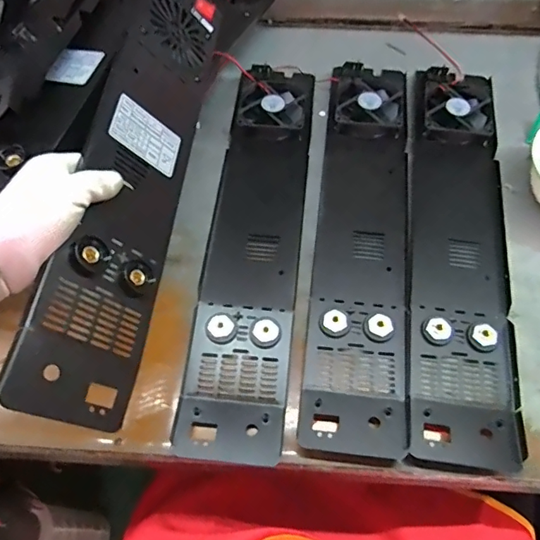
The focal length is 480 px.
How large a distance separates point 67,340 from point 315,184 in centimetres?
32.3

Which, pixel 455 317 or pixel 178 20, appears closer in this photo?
pixel 455 317

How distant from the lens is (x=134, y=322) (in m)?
0.401

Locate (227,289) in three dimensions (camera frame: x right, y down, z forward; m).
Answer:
(-0.043, 0.021, 0.492)

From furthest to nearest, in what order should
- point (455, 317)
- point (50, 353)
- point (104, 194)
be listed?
point (455, 317)
point (104, 194)
point (50, 353)

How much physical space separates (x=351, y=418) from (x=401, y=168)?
11.93 inches

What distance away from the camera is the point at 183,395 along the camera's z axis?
445 mm

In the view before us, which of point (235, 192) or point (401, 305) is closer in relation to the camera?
point (401, 305)

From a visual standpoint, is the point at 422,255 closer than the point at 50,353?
No

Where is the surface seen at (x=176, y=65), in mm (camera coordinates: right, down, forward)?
(-100, -217, 523)

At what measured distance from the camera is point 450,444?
411 mm

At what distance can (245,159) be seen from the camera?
57.5cm

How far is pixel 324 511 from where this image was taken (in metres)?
0.517

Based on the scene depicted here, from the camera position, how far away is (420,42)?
2.328ft

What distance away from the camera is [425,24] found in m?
0.725

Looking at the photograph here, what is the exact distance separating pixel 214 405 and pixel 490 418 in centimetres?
25.0

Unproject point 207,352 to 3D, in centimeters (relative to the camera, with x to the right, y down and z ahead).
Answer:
(-6.0, 8.0, 46.0)

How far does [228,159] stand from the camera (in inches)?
22.68

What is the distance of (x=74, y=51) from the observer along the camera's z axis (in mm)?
535

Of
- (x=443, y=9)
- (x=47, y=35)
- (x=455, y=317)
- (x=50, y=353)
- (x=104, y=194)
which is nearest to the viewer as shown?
(x=50, y=353)

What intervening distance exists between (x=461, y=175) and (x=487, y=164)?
3.5cm

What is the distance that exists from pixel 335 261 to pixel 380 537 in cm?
29.8

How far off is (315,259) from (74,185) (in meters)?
0.246
